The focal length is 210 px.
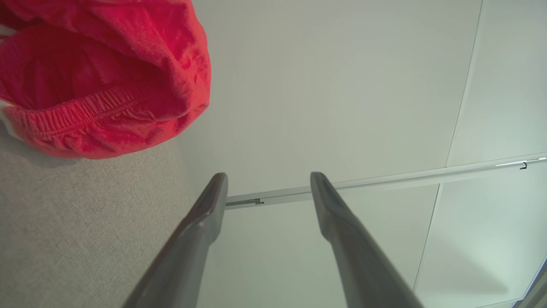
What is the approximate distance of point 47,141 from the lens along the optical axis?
5.17 inches

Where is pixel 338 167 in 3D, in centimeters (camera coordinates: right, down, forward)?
(23.9, 6.4, 77.5)

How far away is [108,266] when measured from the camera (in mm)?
195

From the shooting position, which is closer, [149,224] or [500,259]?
[149,224]

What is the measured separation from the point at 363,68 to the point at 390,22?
0.458 feet

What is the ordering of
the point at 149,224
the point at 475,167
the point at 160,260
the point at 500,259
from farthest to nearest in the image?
1. the point at 500,259
2. the point at 475,167
3. the point at 149,224
4. the point at 160,260

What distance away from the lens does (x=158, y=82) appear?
152 millimetres

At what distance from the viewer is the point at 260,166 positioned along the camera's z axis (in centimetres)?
75.9

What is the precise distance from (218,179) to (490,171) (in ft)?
3.432

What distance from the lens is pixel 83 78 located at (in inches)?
5.53

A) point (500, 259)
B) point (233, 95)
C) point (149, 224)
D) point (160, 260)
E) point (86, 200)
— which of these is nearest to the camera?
point (160, 260)

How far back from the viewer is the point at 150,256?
0.851 feet

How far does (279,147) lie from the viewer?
28.87 inches

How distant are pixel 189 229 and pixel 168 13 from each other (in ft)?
0.416

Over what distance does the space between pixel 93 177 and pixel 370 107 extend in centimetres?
71.2

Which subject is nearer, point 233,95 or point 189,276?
point 189,276

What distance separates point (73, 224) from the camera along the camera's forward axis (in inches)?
6.54

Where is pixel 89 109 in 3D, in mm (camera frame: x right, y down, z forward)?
(-128, -28, 144)

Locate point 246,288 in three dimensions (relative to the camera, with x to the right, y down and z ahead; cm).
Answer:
(-12.5, 65.3, 99.7)

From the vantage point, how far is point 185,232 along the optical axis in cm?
7.6

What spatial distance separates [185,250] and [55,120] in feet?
0.432

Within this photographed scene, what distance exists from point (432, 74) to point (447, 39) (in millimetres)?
100

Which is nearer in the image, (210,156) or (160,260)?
(160,260)
